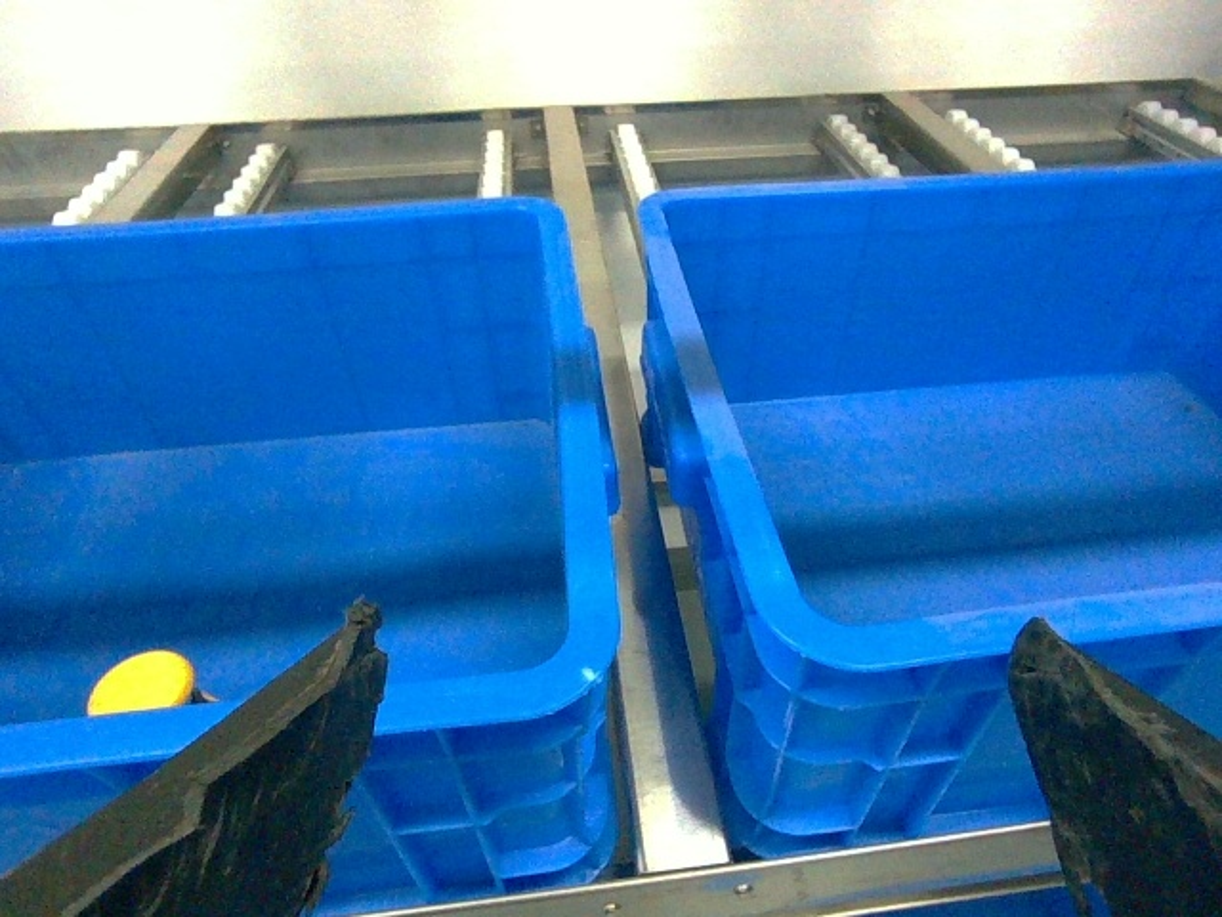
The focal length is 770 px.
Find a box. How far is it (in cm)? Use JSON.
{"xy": [573, 383], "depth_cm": 31.4}
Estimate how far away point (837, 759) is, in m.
0.266
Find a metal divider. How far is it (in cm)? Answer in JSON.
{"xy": [642, 631], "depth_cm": 39.7}
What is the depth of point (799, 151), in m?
1.016
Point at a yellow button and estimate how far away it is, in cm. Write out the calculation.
Pixel: (144, 682)
Edge pixels: (93, 686), (196, 675)
Size in the image = √((196 − 93)² + (686 − 675)²) = 104 px
Actual size ≈ 3.8 cm
Depth = focal length × actual size ÷ size in the image = 770 × 3.8 ÷ 104 = 28.1 cm
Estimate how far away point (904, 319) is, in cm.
51.7
